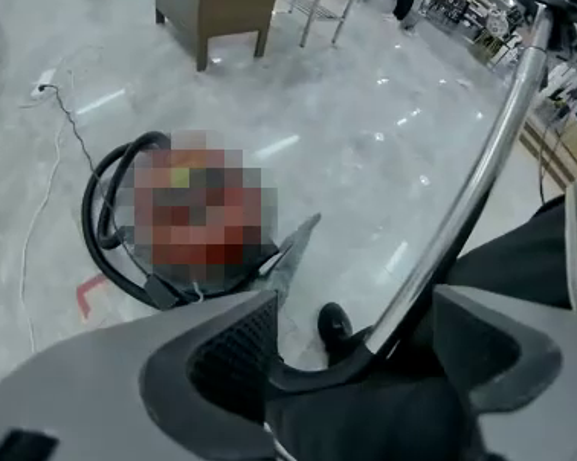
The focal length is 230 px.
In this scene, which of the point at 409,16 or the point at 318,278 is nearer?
the point at 318,278

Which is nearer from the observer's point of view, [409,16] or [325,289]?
[325,289]

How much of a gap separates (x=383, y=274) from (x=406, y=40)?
3281mm

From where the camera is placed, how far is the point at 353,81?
1434 mm

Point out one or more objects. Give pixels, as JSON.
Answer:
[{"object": "black hose handle", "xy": [168, 293]}, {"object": "chrome wand", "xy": [484, 159]}]

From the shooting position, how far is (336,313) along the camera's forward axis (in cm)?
79.9

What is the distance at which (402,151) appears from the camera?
1246 mm

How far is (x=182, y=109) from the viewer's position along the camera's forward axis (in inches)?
41.00

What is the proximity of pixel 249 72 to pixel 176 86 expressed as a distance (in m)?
0.442

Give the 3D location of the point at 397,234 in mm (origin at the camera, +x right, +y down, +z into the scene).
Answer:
(511, 33, 1023)

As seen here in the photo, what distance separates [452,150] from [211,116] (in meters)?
1.677

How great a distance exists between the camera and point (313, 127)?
116.7 centimetres

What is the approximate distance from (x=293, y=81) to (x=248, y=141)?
1.982 feet

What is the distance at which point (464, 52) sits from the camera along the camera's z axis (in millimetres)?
2110

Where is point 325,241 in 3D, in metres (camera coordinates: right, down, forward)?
(0.149, 0.049, 0.945)

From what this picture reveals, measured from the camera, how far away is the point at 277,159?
1.047m

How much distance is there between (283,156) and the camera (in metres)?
1.058

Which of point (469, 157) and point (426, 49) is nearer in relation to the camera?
point (469, 157)
